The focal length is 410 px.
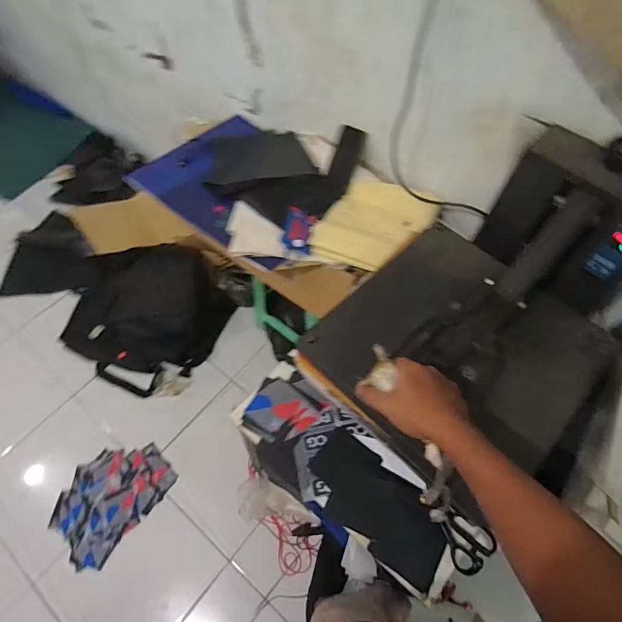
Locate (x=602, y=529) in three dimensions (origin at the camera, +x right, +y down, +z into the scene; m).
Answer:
(0.389, 0.292, 0.532)

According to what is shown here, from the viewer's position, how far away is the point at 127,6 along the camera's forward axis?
135.3cm

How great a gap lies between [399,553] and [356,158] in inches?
35.21

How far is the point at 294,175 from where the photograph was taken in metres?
1.109

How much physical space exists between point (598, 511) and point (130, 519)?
1.230m

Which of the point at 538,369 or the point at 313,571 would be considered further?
the point at 313,571

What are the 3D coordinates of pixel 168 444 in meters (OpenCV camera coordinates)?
(-0.471, 0.443, 1.366)

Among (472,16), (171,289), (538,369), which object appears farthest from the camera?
(171,289)

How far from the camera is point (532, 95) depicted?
0.727 metres

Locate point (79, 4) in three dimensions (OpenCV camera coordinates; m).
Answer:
(-0.814, -1.080, 1.464)

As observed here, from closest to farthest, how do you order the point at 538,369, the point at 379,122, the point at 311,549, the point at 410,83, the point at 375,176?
the point at 538,369
the point at 410,83
the point at 379,122
the point at 375,176
the point at 311,549

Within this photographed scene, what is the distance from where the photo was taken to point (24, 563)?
3.864 feet

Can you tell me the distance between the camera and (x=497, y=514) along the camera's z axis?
0.383 metres

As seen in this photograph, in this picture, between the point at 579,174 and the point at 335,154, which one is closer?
the point at 579,174

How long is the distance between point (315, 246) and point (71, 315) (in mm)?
1108

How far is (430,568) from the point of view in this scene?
25.64 inches

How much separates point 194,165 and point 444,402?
0.977 metres

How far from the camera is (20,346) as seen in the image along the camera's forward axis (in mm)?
1551

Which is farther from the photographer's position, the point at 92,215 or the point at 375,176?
the point at 92,215

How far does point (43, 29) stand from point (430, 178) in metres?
1.786

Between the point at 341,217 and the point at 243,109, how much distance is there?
21.93 inches

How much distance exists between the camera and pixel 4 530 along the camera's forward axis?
122.9cm

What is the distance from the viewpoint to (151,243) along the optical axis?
5.412ft
